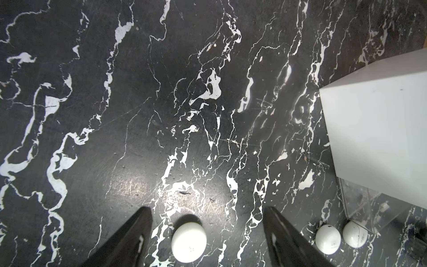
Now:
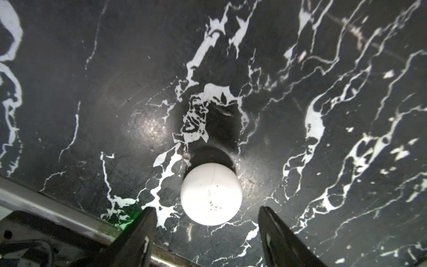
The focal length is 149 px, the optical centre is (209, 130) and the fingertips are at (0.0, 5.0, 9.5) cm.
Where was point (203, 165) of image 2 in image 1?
[181, 226]
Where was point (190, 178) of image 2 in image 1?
[175, 237]
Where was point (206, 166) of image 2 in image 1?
[183, 226]
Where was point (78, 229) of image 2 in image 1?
out of view
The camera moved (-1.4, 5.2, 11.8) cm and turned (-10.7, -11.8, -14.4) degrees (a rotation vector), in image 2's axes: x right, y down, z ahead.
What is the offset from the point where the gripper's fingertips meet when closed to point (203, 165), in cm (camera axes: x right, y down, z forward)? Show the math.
Same point in image 1: (181, 226)
Lens distortion: small, but non-square pixels can throw off triangulation
Depth ≈ 11.7 cm
Right of the camera ≈ -0.4 cm
Down from the camera ≈ 2.5 cm
From the fingertips = (right, down, depth) - fingertips = (-0.4, 2.5, 11.7) - (0.0, 5.0, 9.5) = (-0.4, -2.5, 2.2) cm
Between the fingers? no
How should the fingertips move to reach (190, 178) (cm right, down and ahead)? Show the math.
Same point in image 1: (175, 237)
Lens distortion: small, but non-square pixels can throw off triangulation
Depth ≈ 11.5 cm
Right of the camera ≈ -1.4 cm
Down from the camera ≈ 3.5 cm
From the fingertips = (right, down, depth) - fingertips = (-1.4, 3.5, 11.5) - (0.0, 5.0, 9.5) = (-1.4, -1.5, 2.0) cm
Between the fingers? no
